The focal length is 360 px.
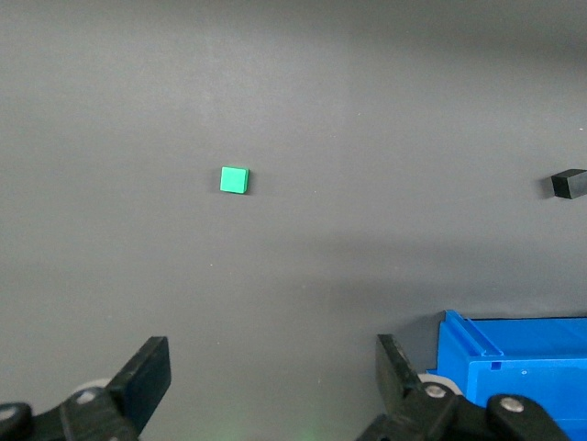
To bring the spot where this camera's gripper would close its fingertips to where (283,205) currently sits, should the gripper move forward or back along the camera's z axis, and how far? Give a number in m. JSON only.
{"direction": "forward", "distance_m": 0.407}

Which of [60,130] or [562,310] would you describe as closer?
[60,130]

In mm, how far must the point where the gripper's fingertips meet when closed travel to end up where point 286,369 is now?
502

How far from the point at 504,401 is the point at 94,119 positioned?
0.62 m

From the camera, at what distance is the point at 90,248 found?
58.9cm

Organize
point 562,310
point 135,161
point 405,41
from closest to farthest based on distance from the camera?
point 405,41 → point 135,161 → point 562,310

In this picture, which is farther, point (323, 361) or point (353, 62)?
point (323, 361)

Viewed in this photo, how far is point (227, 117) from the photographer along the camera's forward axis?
549 mm

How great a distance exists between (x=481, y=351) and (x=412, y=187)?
0.833ft

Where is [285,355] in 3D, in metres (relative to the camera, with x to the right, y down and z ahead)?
(-0.019, 0.228, 0.621)

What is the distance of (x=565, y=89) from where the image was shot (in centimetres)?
53.1

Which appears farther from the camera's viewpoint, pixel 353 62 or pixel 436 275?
pixel 436 275

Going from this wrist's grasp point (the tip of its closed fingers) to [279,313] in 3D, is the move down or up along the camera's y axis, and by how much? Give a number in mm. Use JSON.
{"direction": "down", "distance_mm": 90}

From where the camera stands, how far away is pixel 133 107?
0.54m

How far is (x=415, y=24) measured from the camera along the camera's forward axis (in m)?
0.52

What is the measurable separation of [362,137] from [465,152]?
0.16m

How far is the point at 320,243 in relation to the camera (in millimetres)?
583

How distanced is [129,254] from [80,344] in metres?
0.19

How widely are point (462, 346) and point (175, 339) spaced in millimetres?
463

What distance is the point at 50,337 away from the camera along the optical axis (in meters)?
0.62

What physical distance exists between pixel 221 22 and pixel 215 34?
1.8 cm

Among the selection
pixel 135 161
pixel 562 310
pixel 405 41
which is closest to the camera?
pixel 405 41

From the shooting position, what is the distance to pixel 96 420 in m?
0.09

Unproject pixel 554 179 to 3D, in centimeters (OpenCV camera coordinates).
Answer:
(40.4, -7.0, 55.2)

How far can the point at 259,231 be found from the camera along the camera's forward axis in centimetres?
58.0

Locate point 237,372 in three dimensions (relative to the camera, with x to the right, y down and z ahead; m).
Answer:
(-0.105, 0.263, 0.629)

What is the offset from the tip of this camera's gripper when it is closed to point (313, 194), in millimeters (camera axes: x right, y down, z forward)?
(37, -110, 405)
